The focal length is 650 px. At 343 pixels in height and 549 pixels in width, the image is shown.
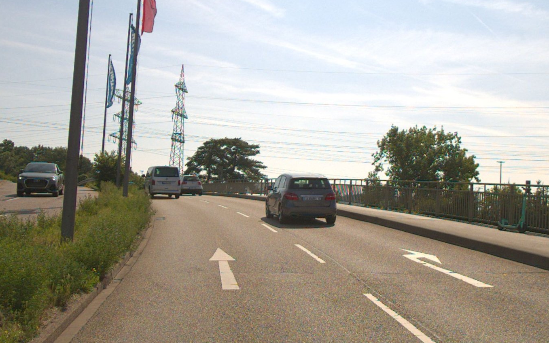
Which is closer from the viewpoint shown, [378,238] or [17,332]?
[17,332]

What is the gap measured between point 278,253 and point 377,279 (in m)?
3.24

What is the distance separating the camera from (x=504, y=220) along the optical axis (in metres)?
17.8

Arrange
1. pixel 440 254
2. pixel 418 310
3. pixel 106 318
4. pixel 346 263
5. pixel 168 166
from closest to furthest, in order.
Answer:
pixel 106 318 < pixel 418 310 < pixel 346 263 < pixel 440 254 < pixel 168 166

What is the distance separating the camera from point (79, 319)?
684 centimetres

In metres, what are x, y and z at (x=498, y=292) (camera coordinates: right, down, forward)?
(2.95, 1.53, 8.73)

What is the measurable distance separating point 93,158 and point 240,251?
36.8 metres

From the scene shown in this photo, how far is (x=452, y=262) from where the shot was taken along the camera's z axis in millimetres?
11825

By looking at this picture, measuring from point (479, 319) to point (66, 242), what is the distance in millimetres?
6308

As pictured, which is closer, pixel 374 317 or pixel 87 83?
pixel 374 317

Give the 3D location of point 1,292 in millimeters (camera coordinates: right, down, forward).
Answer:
(-2704, 1141, 6395)

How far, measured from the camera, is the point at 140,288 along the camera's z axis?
341 inches

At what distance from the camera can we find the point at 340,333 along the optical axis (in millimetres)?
6352

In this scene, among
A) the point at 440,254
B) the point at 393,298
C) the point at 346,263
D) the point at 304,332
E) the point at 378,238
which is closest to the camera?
the point at 304,332

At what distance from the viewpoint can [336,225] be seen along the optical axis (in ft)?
65.9

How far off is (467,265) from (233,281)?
172 inches

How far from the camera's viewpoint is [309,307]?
7594mm

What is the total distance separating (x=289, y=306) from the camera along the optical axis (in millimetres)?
7701

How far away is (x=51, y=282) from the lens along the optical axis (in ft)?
19.9

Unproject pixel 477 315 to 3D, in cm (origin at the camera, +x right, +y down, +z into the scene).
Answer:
(224, 152, 730)

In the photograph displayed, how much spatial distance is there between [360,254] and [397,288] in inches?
144

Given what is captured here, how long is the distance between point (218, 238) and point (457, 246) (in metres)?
5.51
